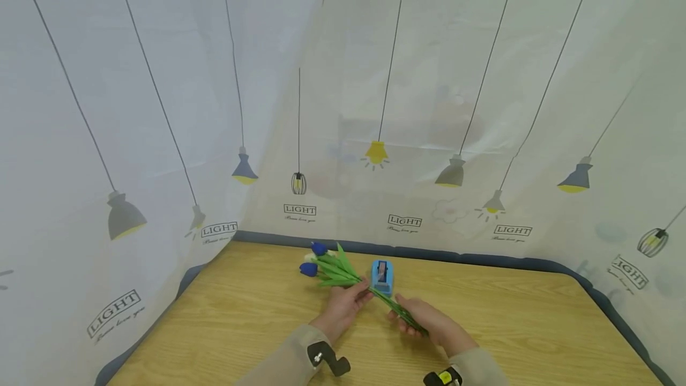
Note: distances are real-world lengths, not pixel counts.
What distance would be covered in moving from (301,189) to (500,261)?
60.5 centimetres

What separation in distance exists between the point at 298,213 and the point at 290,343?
0.367 metres

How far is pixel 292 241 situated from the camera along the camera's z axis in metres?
0.823

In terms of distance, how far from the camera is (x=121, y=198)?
1.510 feet

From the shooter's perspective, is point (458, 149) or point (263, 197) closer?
point (458, 149)

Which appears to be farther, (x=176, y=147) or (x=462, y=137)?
(x=462, y=137)

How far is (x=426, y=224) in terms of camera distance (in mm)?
725

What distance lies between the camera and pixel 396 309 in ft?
1.879

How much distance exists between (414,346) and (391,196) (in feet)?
1.210

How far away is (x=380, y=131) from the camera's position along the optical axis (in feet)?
2.010

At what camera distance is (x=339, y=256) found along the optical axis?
644mm

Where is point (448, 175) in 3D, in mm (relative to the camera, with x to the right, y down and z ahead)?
(253, -48, 639)

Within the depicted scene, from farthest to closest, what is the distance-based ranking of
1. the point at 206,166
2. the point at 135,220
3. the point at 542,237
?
the point at 542,237
the point at 206,166
the point at 135,220

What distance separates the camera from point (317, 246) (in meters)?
0.659

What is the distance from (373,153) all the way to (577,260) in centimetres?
62.1

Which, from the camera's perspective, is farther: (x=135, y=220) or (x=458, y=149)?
(x=458, y=149)

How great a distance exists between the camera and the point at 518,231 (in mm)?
715

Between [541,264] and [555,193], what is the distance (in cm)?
24.1

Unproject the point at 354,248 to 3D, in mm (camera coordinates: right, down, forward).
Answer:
(37, 186, 810)

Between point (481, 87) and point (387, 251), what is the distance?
1.710 feet

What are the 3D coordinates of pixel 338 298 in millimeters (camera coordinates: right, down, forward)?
(-7, 246, 564)

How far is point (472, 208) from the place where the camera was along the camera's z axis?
0.682 m

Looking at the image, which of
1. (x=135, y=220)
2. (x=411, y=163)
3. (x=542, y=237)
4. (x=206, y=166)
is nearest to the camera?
(x=135, y=220)
